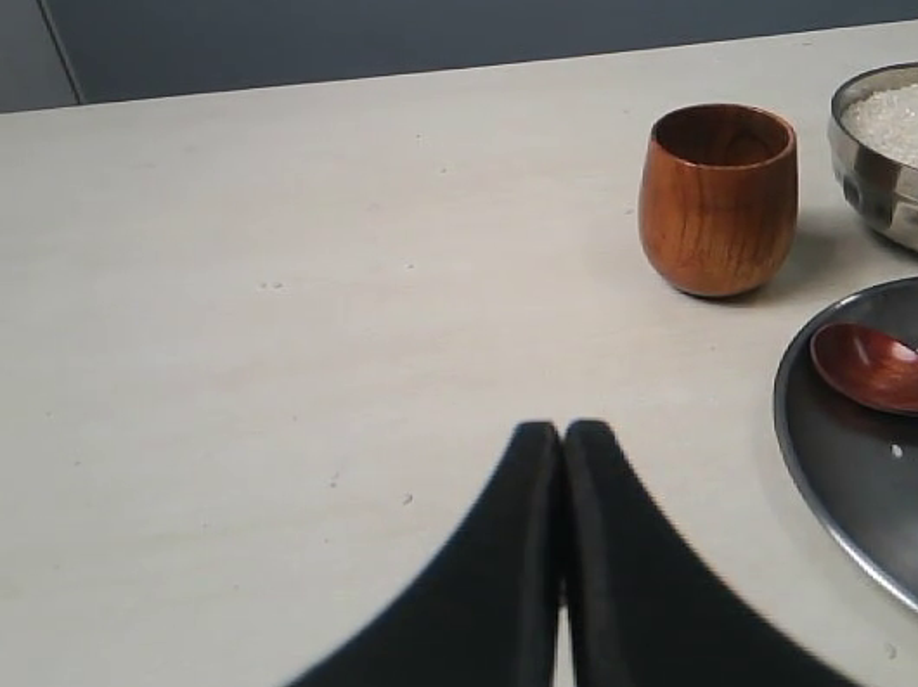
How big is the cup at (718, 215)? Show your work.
Real span ≈ 9.5 cm
Edge pixels: (718, 104), (718, 296)
Span in pixels = 296 − 104 = 192 px
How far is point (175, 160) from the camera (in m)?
0.562
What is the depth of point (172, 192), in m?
0.528
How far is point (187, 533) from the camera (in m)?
0.317
